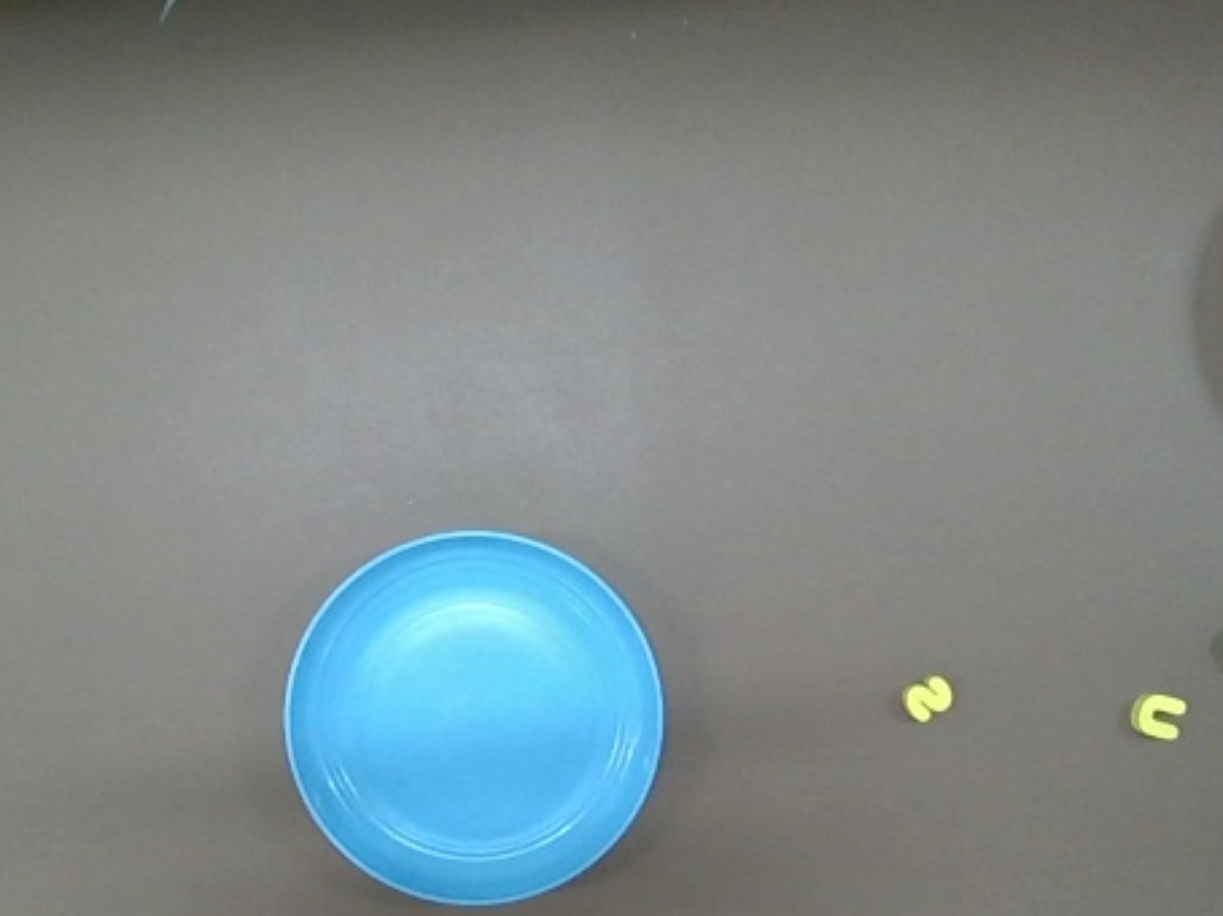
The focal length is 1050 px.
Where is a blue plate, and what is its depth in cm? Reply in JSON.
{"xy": [475, 704], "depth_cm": 56.3}
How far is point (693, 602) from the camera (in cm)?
56.6
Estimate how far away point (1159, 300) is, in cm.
55.8
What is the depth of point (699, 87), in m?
0.55
